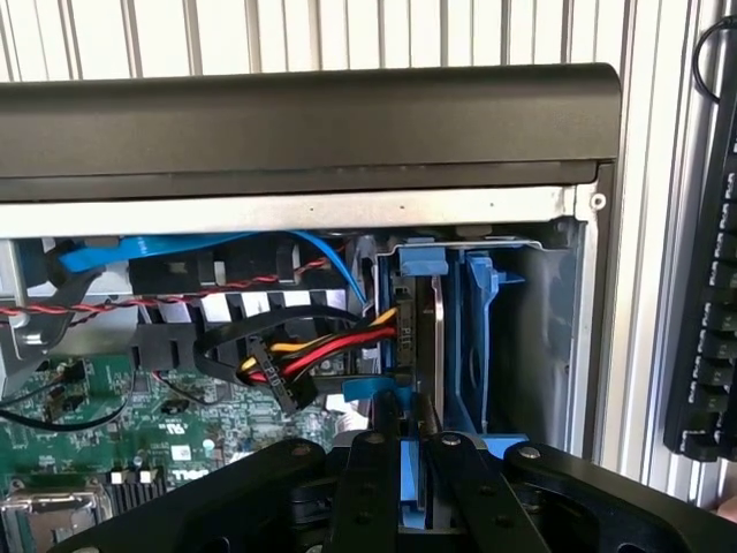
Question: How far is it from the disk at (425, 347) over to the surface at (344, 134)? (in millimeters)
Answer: About 83 millimeters.

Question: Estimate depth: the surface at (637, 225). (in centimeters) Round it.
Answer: It's roughly 32 centimeters from the lens.

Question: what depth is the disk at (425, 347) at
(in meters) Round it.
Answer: Roughly 0.17 meters from the viewpoint.

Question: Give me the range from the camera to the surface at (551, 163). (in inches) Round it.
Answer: The surface at (551, 163) sits about 5 inches away.

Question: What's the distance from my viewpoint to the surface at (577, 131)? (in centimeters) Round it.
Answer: About 14 centimeters.

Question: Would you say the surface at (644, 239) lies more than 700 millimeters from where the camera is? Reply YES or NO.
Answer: NO

